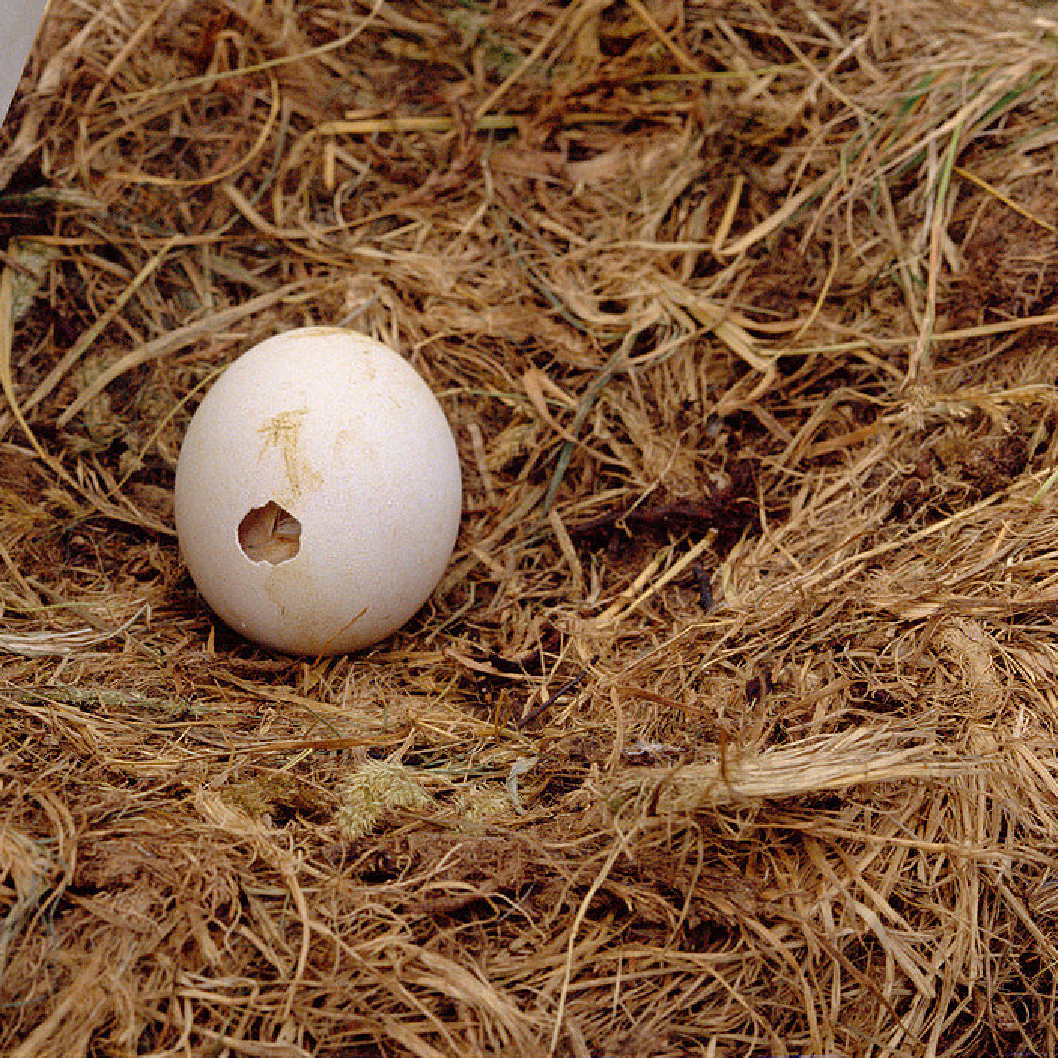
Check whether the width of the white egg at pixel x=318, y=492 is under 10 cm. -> yes
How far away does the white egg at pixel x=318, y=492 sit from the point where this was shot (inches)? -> 15.6 in
